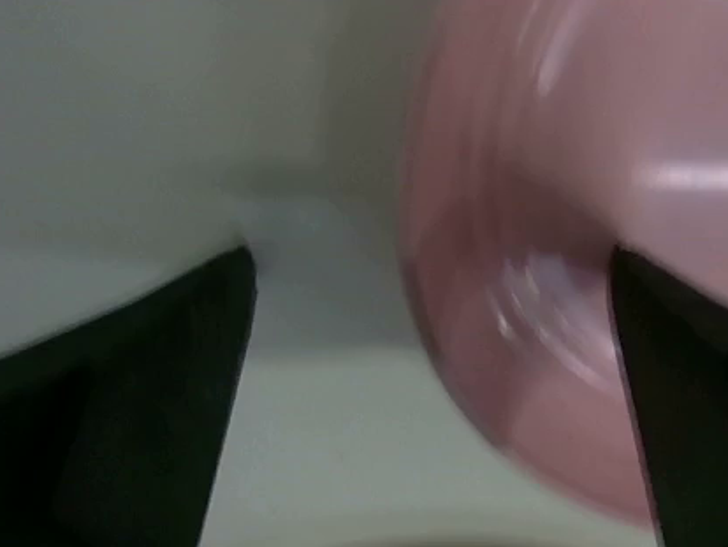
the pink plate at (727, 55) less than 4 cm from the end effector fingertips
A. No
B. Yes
A
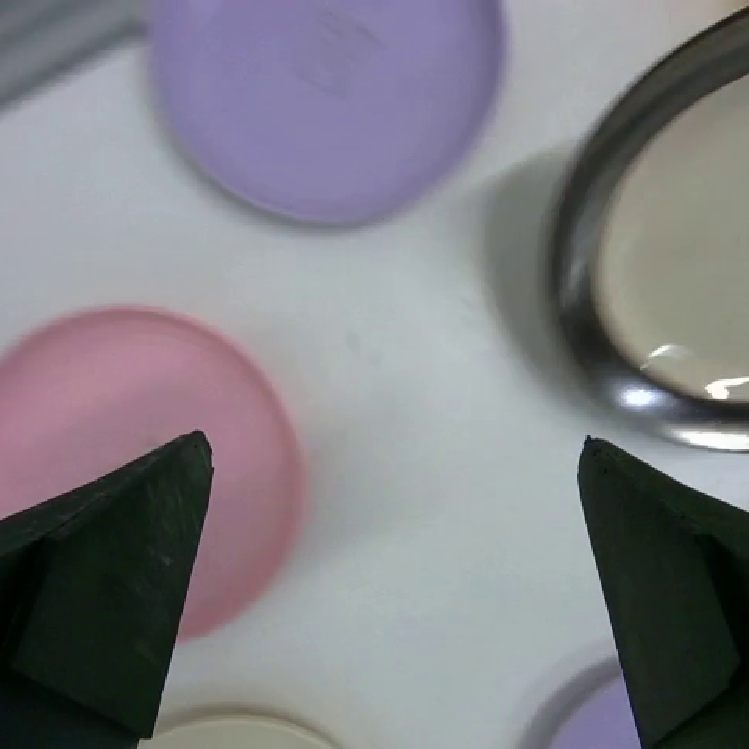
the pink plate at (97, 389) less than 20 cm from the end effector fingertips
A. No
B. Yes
A
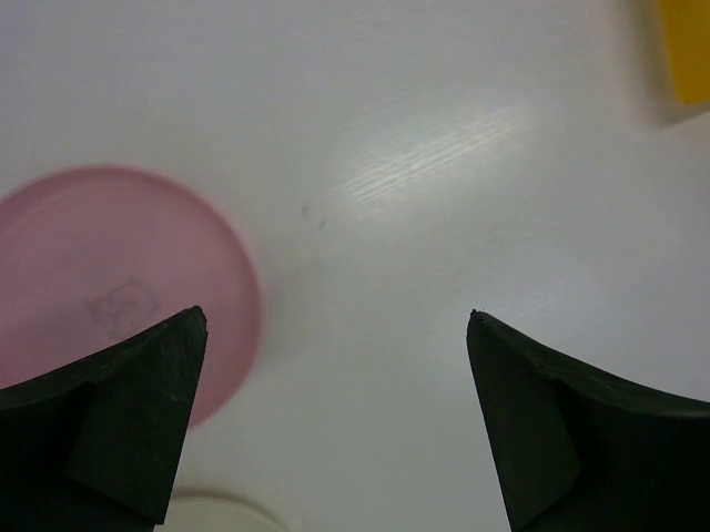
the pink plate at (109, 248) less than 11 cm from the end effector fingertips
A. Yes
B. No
B
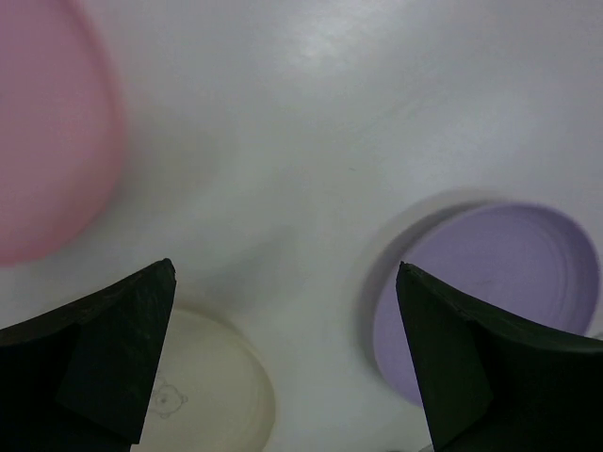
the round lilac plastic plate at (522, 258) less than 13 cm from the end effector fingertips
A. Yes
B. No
B
